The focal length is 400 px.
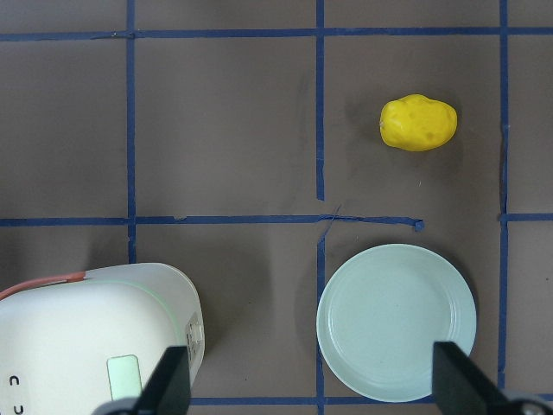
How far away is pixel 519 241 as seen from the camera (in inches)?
20.41

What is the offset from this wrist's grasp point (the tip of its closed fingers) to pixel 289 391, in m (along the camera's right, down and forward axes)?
(0.000, 0.185, 0.365)

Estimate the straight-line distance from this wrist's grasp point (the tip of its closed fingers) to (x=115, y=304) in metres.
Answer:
0.239

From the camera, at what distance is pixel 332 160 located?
517 mm

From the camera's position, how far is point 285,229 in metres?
0.519

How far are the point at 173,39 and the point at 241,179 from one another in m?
0.200

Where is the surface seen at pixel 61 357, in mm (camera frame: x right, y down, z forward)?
(-184, 128, 333)

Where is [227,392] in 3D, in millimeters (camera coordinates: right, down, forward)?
(-71, 246, 525)

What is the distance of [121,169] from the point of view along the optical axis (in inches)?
20.37

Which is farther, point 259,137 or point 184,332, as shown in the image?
point 259,137

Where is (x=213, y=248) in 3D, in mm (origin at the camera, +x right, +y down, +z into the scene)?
(-88, 57, 520)

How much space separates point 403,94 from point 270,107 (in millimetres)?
171

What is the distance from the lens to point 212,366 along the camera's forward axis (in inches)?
20.63

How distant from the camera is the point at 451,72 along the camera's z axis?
512 millimetres

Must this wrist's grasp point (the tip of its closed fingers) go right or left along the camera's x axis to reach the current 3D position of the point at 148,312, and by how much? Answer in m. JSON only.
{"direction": "left", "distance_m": 0.127}

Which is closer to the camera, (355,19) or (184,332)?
(184,332)

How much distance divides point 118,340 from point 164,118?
0.288 m

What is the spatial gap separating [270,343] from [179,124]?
309 millimetres

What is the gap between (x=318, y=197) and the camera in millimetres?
518

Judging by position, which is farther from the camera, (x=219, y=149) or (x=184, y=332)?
(x=219, y=149)

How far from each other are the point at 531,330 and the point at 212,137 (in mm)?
488

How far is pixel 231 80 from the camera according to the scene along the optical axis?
20.23 inches

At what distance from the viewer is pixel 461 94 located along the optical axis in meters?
0.513

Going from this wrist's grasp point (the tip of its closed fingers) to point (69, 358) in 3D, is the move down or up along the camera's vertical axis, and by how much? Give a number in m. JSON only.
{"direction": "down", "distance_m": 0.069}

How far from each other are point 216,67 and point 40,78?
0.229 metres
